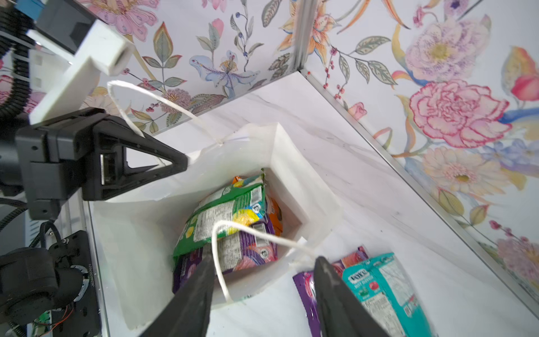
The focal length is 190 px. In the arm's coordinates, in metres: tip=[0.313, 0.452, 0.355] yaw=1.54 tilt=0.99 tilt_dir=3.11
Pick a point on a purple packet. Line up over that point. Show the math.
Purple packet: pixel (304, 279)
Going straight down, the gripper lands at: (258, 274)
Offset right in the image ≈ 0.088 m
Offset up in the image ≈ -0.008 m
Image right, in the arm's axes = (cos(yaw), sin(yaw)) = (cos(1.54), sin(1.54)) = (0.031, 1.000)
Image up, in the arm's axes = (-sin(yaw), cos(yaw)) = (-1.000, 0.031)
Move = offset right * image right + offset up * image up = 0.088 * (0.031, 1.000) + (-0.008) * (-1.000, 0.031) = (0.011, 0.088) m
New position = tip + move = (0.313, 0.452) + (0.011, 0.088) = (0.324, 0.540) m
Distance to move = sqrt(0.011^2 + 0.088^2) = 0.089 m
Lined up to begin with (within 0.02 m)? 0.089 >= 0.02, so no
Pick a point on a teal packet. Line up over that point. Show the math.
Teal packet: pixel (379, 283)
Going straight down, the gripper lands at: (258, 274)
Offset right in the image ≈ 0.219 m
Offset up in the image ≈ -0.016 m
Image right, in the arm's axes = (cos(yaw), sin(yaw)) = (cos(1.54), sin(1.54)) = (0.031, 1.000)
Image up, in the arm's axes = (-sin(yaw), cos(yaw)) = (-1.000, 0.031)
Move = offset right * image right + offset up * image up = 0.219 * (0.031, 1.000) + (-0.016) * (-1.000, 0.031) = (0.023, 0.219) m
New position = tip + move = (0.313, 0.452) + (0.023, 0.219) = (0.336, 0.671) m
Distance to move = sqrt(0.023^2 + 0.219^2) = 0.220 m
Lined up to begin with (within 0.02 m)? 0.220 >= 0.02, so no
